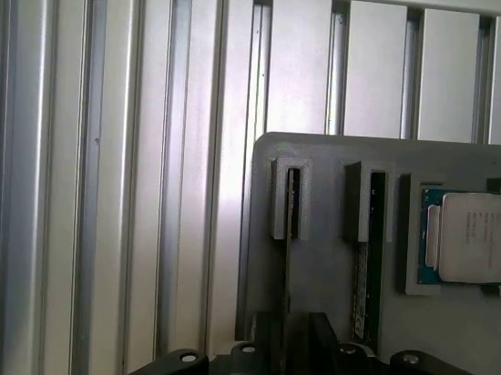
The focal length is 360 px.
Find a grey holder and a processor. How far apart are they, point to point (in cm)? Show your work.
Grey holder: pixel (324, 164), depth ≈ 17.5 cm
Processor: pixel (475, 237), depth ≈ 16.8 cm
Difference across the image ≈ 7.9 cm
Depth difference = 17.5 - 16.8 = 0.7 cm
Distance = √(difference across the image² + depth difference²) = √(7.9² + 0.7²) = 7.9 cm
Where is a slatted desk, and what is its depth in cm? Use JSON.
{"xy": [110, 218], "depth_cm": 17.6}
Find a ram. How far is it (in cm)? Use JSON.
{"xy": [288, 257], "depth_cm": 15.6}
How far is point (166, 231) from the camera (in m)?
0.181
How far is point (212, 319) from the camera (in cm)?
18.1
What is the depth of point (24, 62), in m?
0.172
